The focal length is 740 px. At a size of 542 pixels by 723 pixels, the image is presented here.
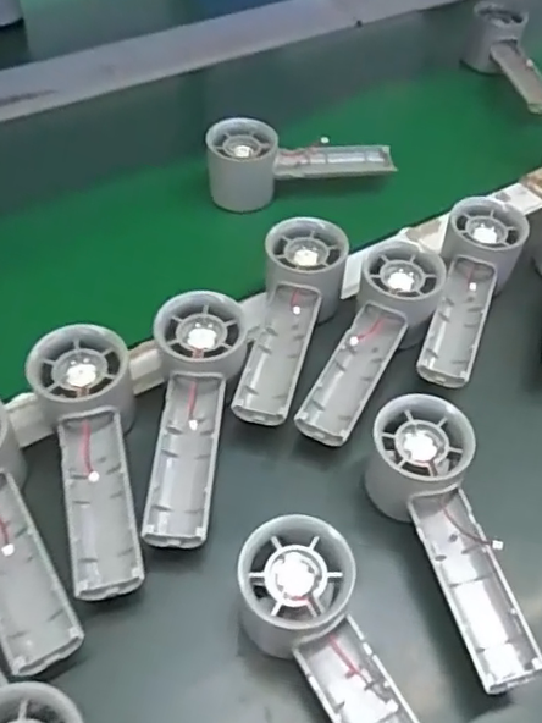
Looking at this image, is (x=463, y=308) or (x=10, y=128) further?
(x=10, y=128)

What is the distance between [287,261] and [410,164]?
0.389m

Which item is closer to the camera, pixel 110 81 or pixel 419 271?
pixel 419 271

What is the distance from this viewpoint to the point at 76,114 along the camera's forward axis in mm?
717

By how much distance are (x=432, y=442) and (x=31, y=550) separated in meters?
0.228

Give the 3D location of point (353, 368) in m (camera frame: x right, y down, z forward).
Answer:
(0.055, 0.004, 0.489)

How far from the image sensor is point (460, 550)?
16.12 inches

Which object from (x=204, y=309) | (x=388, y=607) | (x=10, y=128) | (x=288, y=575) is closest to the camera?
(x=288, y=575)

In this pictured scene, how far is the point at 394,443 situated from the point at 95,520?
0.172 meters

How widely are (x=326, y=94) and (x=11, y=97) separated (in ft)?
1.068

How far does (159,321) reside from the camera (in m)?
0.466

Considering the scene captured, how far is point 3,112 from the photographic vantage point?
0.690 metres

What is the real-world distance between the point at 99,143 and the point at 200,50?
0.499ft

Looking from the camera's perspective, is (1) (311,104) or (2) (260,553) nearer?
(2) (260,553)

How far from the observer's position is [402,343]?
1.646 feet

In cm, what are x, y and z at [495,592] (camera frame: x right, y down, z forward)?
(11.9, 12.3, 39.0)

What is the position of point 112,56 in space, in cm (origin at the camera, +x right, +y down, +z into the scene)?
(-15.8, -30.6, 75.2)

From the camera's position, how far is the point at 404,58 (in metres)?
0.823

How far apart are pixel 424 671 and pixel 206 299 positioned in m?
0.252

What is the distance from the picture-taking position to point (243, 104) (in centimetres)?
79.5

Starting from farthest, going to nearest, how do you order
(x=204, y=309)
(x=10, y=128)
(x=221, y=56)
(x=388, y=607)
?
1. (x=221, y=56)
2. (x=10, y=128)
3. (x=204, y=309)
4. (x=388, y=607)

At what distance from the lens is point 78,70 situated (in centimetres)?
73.7

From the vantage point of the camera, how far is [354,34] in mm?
818
